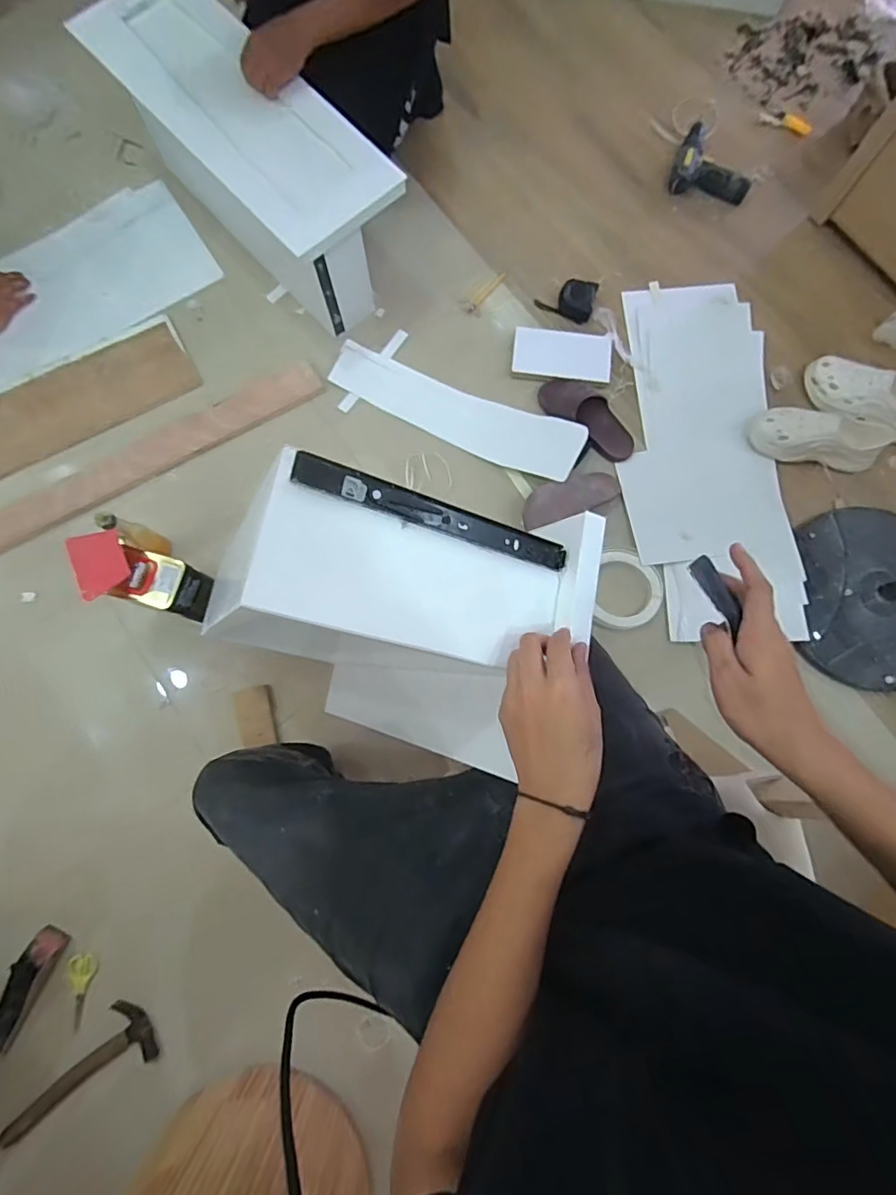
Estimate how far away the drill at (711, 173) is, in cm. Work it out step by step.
Endpoints: (672, 164), (751, 184)
True size ≈ 20.3 cm
Apparent size = sqrt((751 - 672)^2 + (184 - 164)^2) = 81 px
Focal length ≈ 530 px
Distance = focal length * true size / apparent size = 530 * 20.3 / 81 = 132.8 cm
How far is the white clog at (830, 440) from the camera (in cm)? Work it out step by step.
Endpoints: (747, 426), (887, 447)
True size ≈ 30.7 cm
Apparent size = sqrt((887 - 747)^2 + (447 - 426)^2) = 142 px
Distance = focal length * true size / apparent size = 530 * 30.7 / 142 = 114.6 cm
